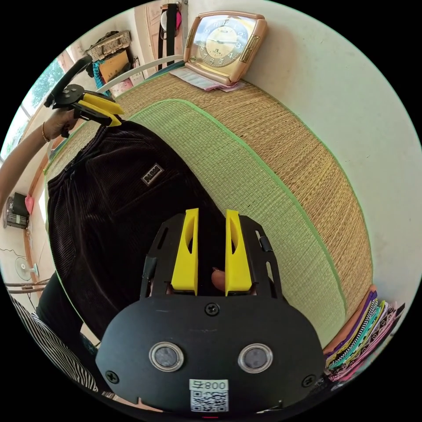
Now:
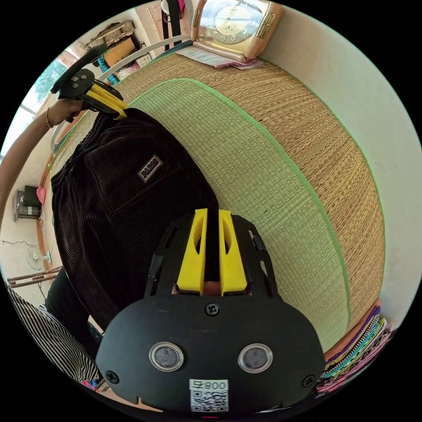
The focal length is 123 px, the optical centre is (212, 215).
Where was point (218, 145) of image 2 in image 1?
[208, 156]
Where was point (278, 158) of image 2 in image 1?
[256, 164]
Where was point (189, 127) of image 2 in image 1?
[184, 142]
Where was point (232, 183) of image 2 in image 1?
[220, 185]
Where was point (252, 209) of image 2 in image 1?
[237, 204]
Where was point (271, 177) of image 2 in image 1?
[251, 179]
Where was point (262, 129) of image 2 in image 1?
[242, 143]
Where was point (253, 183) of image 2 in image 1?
[237, 184]
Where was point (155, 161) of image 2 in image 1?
[157, 168]
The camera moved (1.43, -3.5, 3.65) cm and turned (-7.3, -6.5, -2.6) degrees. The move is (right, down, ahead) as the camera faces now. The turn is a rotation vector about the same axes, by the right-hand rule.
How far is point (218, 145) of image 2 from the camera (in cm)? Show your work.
Match in image 1: (208, 156)
Lens distortion: too large to triangulate
Estimated depth: about 18.0 cm
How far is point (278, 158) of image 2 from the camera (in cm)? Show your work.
Match in image 1: (256, 164)
Lens distortion: too large to triangulate
Estimated depth: about 17.1 cm
